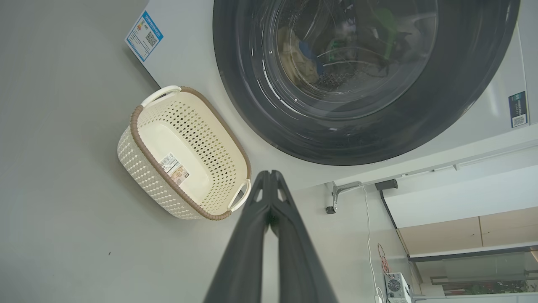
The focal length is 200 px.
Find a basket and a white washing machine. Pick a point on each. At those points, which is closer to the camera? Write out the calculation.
Basket: pixel (182, 155), depth ≈ 57.1 cm
White washing machine: pixel (342, 82), depth ≈ 43.5 cm
Compare the depths: 43.5 < 57.1
Closer to the camera: white washing machine
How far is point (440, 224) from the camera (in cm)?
343.8
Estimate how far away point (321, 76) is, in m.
0.445
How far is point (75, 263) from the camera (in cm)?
33.0
